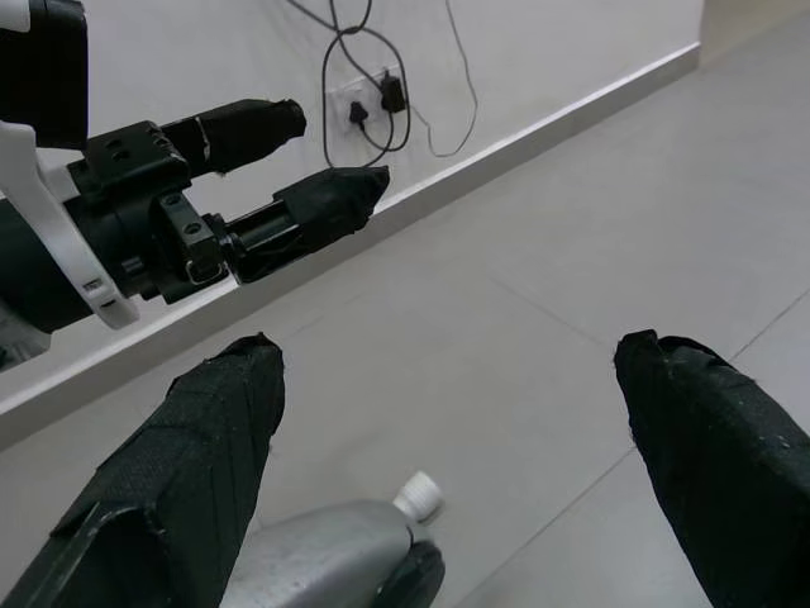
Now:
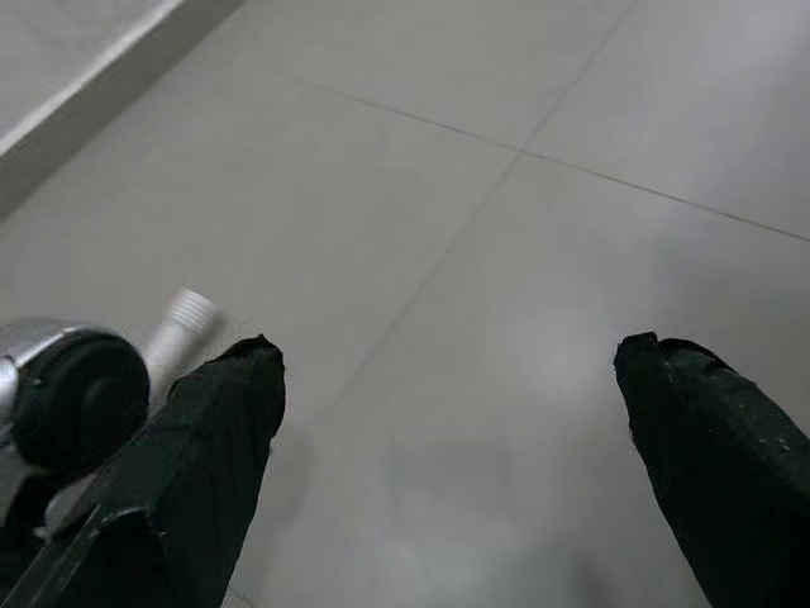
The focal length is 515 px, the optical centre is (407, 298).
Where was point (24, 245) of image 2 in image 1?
hidden
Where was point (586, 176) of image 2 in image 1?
hidden
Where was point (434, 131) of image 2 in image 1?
[607, 353]
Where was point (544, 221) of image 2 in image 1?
hidden
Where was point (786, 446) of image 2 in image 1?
on the gripper
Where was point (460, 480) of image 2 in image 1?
out of view
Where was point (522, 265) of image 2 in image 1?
hidden
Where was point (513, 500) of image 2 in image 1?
out of view
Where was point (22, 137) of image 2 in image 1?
hidden
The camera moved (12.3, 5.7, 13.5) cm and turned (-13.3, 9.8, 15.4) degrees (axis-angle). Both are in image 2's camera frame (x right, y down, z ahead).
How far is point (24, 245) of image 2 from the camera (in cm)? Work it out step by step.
Match in image 1: hidden, so can't triangulate
Estimated depth ≈ 80.8 cm
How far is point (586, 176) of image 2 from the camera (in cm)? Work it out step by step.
Match in image 1: hidden, so can't triangulate
Estimated depth ≈ 57.8 cm
